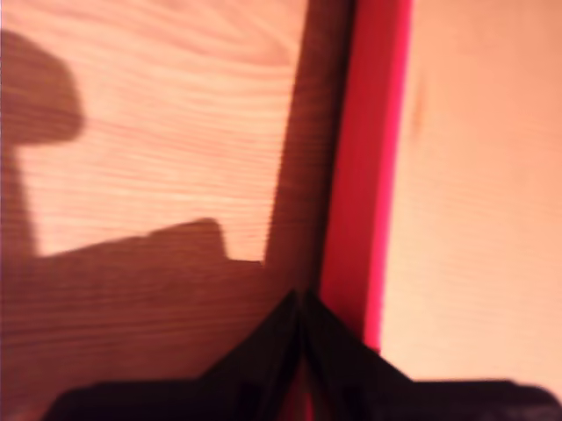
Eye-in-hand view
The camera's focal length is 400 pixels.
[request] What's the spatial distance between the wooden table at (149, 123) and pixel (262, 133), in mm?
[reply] around 47 mm
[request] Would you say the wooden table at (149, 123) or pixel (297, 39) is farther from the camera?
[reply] pixel (297, 39)
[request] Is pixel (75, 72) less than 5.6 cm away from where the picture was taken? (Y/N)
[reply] N
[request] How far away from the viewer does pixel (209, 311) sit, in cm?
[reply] around 14.3 cm
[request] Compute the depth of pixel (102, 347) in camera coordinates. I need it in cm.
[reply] around 12.1 cm
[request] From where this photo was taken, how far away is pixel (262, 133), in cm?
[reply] around 16.5 cm
